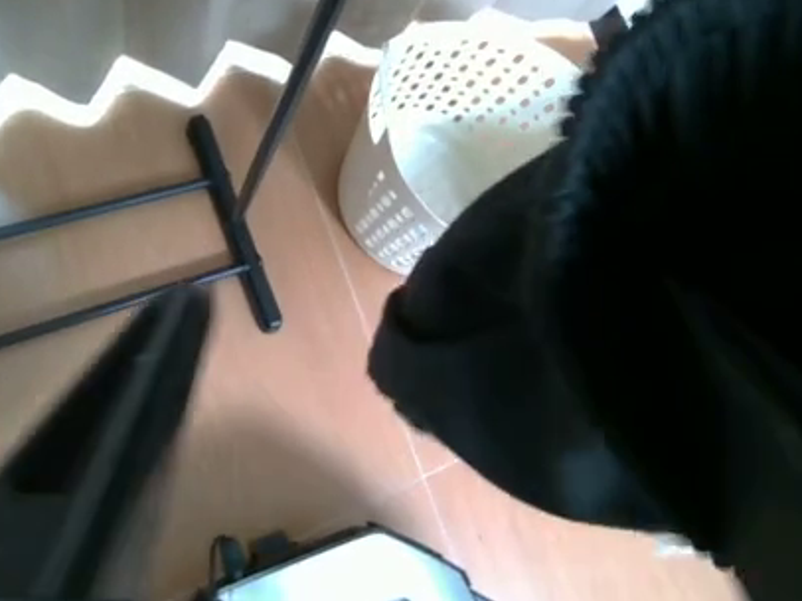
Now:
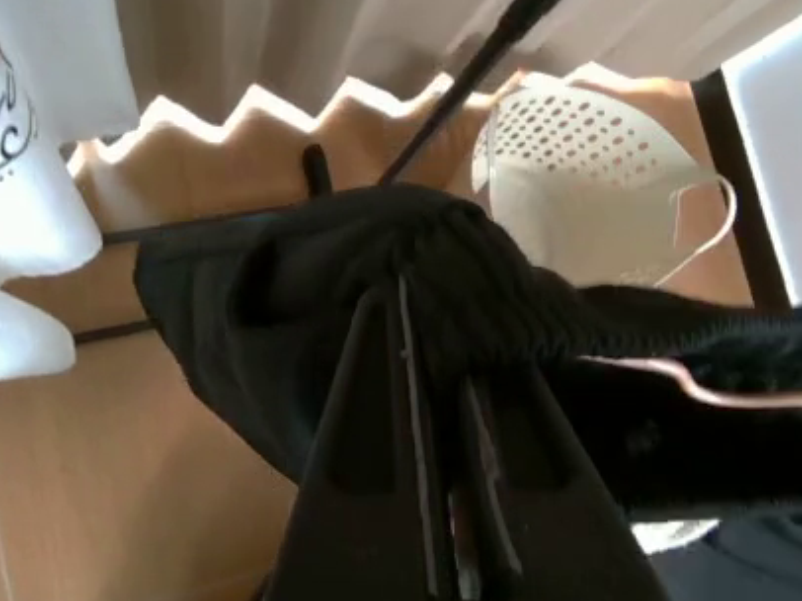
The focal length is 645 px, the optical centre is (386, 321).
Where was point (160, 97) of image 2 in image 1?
[14, 78]
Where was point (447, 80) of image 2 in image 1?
[334, 33]
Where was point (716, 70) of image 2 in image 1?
[612, 7]
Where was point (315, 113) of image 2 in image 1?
[195, 83]
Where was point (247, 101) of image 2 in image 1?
[115, 76]
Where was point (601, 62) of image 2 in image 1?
[497, 6]
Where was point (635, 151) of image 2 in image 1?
[541, 89]
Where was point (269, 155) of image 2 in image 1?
[149, 132]
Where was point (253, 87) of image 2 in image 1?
[120, 60]
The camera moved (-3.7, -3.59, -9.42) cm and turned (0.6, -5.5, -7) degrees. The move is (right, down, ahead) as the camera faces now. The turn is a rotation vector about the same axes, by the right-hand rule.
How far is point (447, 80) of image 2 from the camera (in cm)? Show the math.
In image 1: (334, 33)
Lens distortion: small
Without the rotation = (334, 33) rotated by (-0.6, 5.5, 7) degrees = (431, 41)
Parallax in y = 41 - 80 = -39 px
Pixels from centre = 41 - 321 = -280 px
Depth = (focal length * move down - pixels from centre * move ahead) / parallax = (645 * (-3.59) - (-280) * (-9.42)) / (-39) = (-2315.55 - 2637.6) / (-39) = -4953.15 / (-39) = 127.0 cm
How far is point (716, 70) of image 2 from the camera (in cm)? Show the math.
In image 1: (612, 7)
Lens distortion: small
Without the rotation = (612, 7) rotated by (-0.6, 5.5, 7) degrees = (721, 37)
Parallax in y = 37 - 70 = -33 px
Pixels from centre = 37 - 321 = -284 px
Depth = (focal length * move down - pixels from centre * move ahead) / parallax = (645 * (-3.59) - (-284) * (-9.42)) / (-33) = (-2315.55 - 2675.28) / (-33) = -4990.83 / (-33) = 151.2 cm
